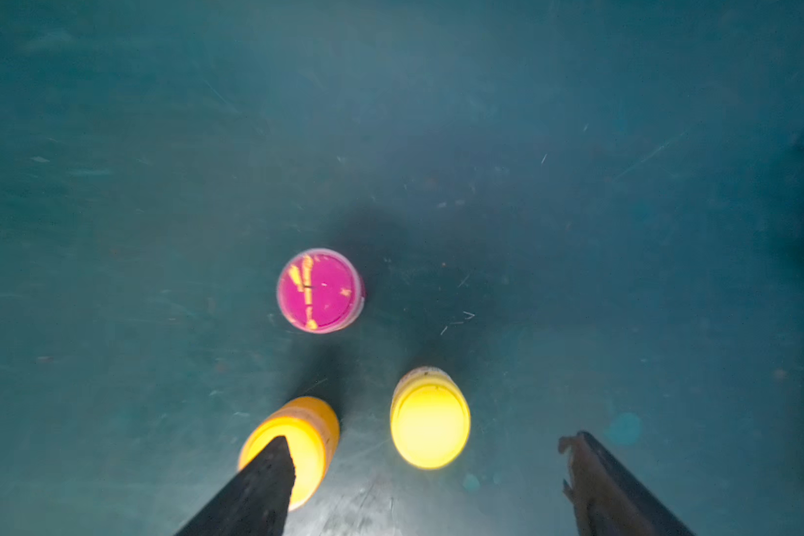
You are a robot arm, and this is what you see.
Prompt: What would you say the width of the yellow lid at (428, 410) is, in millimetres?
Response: 34 mm

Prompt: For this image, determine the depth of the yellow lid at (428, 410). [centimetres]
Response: 13.9 cm

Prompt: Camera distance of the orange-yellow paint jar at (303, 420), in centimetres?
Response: 13.5 cm

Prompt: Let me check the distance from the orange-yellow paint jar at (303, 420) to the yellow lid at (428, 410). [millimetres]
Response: 51 mm

